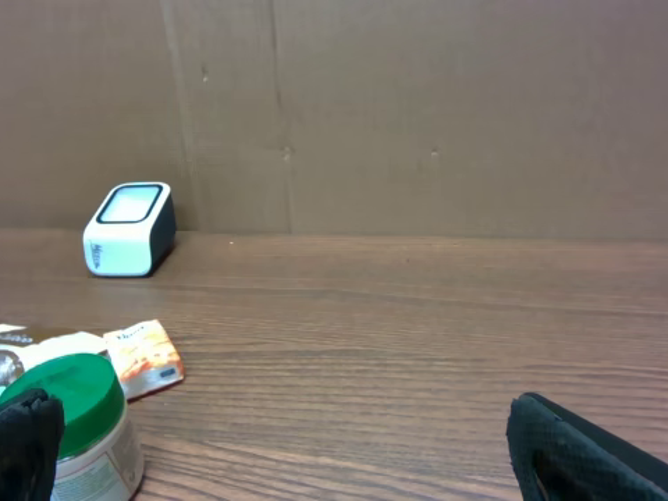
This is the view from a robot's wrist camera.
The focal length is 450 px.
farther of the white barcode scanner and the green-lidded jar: The white barcode scanner.
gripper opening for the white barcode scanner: 11 cm.
